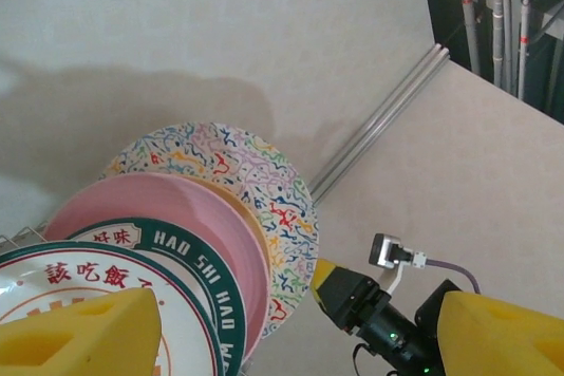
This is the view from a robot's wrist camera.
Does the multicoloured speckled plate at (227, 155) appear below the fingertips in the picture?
No.
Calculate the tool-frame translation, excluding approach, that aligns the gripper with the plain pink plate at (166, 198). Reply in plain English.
To line the gripper up with the plain pink plate at (166, 198) in its own frame, it should move 4.5 inches to the left and 4.3 inches down.
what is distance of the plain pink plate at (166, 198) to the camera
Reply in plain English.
Relative to the camera, the plain pink plate at (166, 198) sits at a depth of 13.7 inches.
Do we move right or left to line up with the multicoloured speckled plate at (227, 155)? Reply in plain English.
The multicoloured speckled plate at (227, 155) lies to the gripper's left.
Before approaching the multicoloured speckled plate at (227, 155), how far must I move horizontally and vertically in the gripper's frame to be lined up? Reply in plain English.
Aligning the claw with the multicoloured speckled plate at (227, 155) in the gripper's own frame takes 3.2 inches to the left and 4.9 inches down.
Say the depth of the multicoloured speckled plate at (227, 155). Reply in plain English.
The camera depth at the multicoloured speckled plate at (227, 155) is 17.9 inches.
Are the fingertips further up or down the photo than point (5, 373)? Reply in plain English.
The fingertips are further up in the photo.
